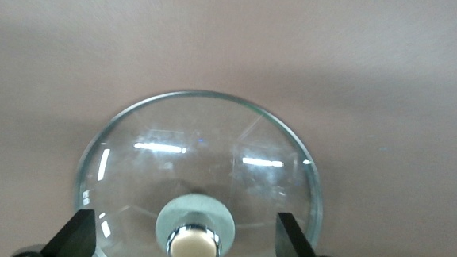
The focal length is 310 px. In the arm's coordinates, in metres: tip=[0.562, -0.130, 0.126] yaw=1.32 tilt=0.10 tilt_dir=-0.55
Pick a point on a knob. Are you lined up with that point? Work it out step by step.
Knob: pixel (193, 246)
Going straight down, the gripper lands at: (198, 153)
Gap right in the picture: about -0.003 m
Gap up in the picture: about -0.060 m
Picture right, in the arm's axes = (cos(yaw), sin(yaw)) = (cos(1.32), sin(1.32)) = (0.248, 0.969)
Picture up, in the arm's axes = (-sin(yaw), cos(yaw)) = (-0.969, 0.248)
Move = gap right * picture right + gap up * picture up = -0.003 * (0.248, 0.969) + (-0.060) * (-0.969, 0.248) = (0.057, -0.018) m
New position = tip + move = (0.562, -0.130) + (0.057, -0.018) = (0.619, -0.148) m
Length of the move = sqrt(0.057^2 + (-0.018)^2) = 0.060 m
Lined up (within 0.02 m)? 0.060 >= 0.02, so no
